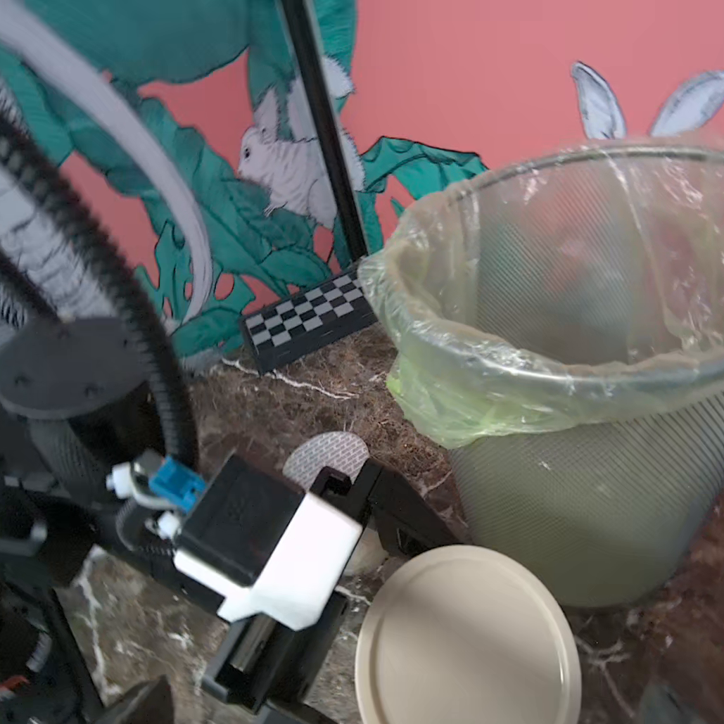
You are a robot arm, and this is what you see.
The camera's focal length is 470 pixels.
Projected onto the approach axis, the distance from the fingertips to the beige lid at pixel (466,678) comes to 51 mm.
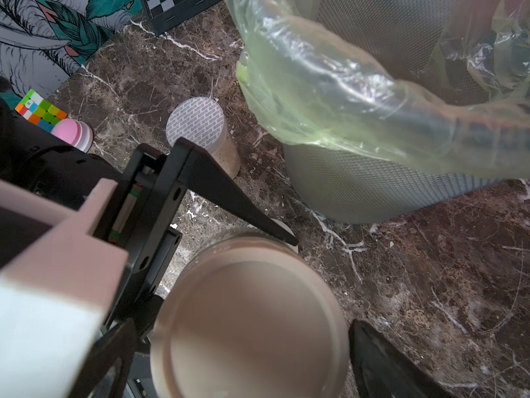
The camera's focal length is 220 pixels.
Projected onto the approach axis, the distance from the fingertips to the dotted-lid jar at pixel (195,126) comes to 248 mm.
